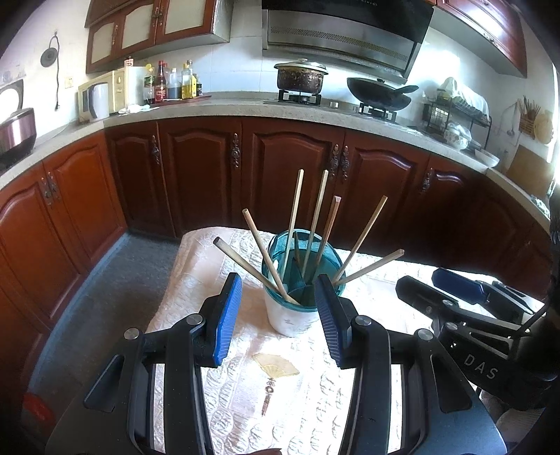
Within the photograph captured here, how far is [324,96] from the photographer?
1.111 m

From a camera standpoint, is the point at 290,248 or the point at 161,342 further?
the point at 290,248

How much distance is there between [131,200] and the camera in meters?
1.037

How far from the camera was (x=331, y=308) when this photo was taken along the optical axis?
91mm

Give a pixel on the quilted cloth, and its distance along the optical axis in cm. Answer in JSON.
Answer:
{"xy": [196, 280], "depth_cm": 38.1}

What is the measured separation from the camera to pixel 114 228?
3.438 ft

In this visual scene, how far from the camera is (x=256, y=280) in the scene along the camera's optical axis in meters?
0.402

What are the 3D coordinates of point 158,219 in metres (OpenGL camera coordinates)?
(-0.669, 0.054, -1.093)

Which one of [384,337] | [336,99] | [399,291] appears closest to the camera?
[384,337]

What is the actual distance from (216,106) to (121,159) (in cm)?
62.5

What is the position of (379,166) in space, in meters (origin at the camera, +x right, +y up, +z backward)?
(0.419, 0.259, -0.787)

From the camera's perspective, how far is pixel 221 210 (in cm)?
101.4

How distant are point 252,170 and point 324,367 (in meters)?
0.771

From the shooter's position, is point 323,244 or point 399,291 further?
point 323,244

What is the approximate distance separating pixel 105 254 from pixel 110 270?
0.102 meters

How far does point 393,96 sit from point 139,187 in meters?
1.317

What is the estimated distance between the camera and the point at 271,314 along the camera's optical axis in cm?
30.8

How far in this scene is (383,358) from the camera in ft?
0.191
